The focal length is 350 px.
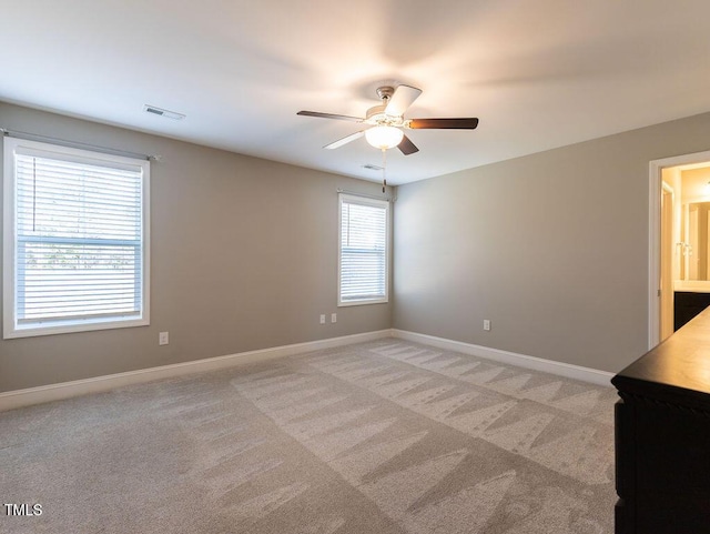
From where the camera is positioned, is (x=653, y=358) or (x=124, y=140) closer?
(x=653, y=358)

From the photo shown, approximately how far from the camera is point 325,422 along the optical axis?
2656 mm

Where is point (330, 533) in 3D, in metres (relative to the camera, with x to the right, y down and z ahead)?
(-0.11, 1.21, 1.57)

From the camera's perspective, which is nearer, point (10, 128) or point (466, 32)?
point (466, 32)

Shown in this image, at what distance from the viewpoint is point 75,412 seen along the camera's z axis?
2.80 meters

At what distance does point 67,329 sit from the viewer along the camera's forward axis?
3.10 metres

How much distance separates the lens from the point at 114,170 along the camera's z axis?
337cm

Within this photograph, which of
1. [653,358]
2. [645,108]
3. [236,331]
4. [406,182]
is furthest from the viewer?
[406,182]

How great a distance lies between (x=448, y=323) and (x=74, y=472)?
4.15 m

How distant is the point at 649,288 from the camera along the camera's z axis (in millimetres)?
3201

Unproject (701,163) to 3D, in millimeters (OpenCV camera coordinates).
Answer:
(3026, -901, 3016)

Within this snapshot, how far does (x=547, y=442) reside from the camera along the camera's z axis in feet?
7.72

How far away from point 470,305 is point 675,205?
2783mm

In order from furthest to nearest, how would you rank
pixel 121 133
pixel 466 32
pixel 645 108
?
1. pixel 121 133
2. pixel 645 108
3. pixel 466 32

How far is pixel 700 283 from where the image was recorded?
15.0 feet

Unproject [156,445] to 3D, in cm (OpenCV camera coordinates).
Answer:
(-133, 120, 231)

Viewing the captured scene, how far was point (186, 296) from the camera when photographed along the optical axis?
3.76 meters

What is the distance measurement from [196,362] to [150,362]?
17.8 inches

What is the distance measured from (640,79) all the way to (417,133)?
67.4 inches

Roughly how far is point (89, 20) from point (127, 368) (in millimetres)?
2908

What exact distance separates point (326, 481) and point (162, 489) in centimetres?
89

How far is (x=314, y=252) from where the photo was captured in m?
4.79

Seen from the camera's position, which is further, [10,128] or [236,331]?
[236,331]
